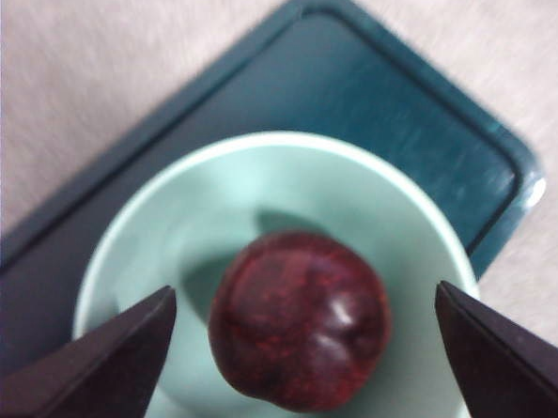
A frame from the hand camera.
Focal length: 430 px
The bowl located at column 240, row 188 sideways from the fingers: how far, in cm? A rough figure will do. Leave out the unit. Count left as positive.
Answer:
3
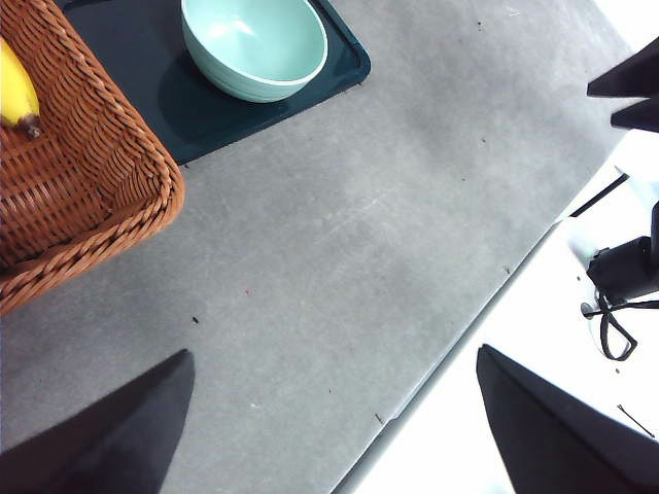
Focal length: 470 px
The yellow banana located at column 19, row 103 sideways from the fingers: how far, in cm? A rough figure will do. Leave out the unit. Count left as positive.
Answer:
19
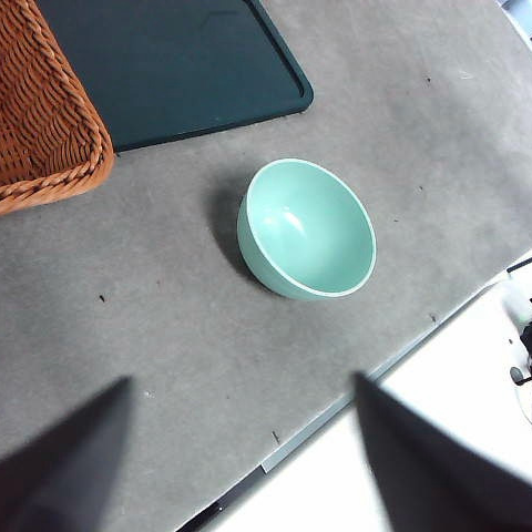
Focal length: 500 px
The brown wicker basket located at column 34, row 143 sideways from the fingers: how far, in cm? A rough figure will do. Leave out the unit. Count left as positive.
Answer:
15
